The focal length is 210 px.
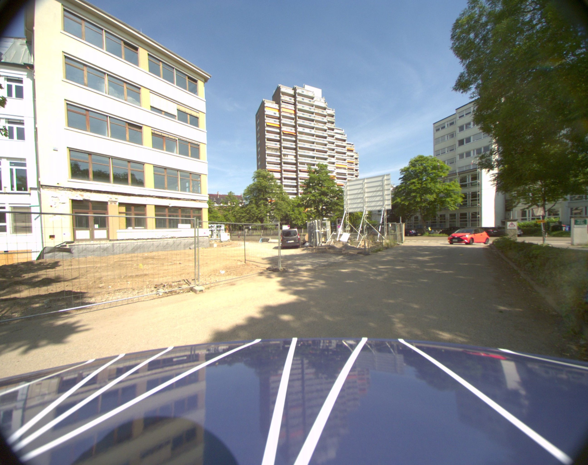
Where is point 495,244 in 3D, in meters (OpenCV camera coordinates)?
(13.07, 0.64, 13.44)

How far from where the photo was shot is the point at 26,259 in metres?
19.3

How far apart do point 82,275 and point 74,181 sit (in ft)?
43.9

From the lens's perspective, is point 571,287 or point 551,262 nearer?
point 571,287

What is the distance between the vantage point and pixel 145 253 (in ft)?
55.0

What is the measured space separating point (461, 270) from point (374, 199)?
14.4 meters

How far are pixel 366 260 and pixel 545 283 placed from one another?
7.13 meters

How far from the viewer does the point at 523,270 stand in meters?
6.21

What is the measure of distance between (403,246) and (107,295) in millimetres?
19178

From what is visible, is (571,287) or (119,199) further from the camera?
(119,199)

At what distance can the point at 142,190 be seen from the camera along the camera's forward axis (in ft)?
67.4

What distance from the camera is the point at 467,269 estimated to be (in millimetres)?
8038

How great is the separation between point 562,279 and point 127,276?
41.0ft

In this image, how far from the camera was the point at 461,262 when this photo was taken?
9631 mm

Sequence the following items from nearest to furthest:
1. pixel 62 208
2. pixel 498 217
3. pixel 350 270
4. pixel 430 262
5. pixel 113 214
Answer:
pixel 350 270 → pixel 430 262 → pixel 62 208 → pixel 113 214 → pixel 498 217

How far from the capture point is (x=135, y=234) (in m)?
20.2

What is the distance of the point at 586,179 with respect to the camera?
9.90 meters

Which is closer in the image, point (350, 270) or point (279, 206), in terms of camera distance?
point (350, 270)

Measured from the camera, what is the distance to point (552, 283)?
3.98 metres

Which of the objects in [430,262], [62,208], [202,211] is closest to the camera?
[430,262]

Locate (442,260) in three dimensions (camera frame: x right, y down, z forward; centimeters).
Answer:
(735, 129, 1028)

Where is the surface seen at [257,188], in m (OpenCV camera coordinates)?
(-6.65, -8.09, 36.30)

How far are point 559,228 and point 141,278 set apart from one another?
48.9 m
